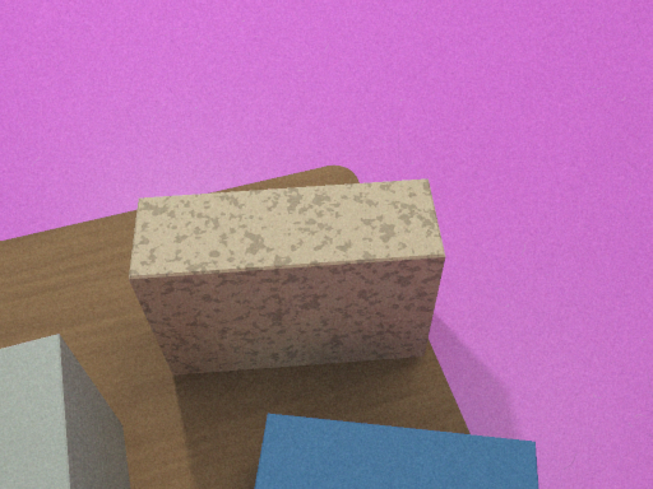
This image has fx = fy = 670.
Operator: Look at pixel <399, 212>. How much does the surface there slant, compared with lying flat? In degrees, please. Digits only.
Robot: 0
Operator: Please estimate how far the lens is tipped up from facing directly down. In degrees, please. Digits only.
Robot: 37
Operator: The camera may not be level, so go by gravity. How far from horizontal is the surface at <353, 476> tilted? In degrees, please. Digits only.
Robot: 0
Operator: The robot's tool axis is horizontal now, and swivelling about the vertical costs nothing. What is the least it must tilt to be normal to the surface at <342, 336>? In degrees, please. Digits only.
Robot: 0
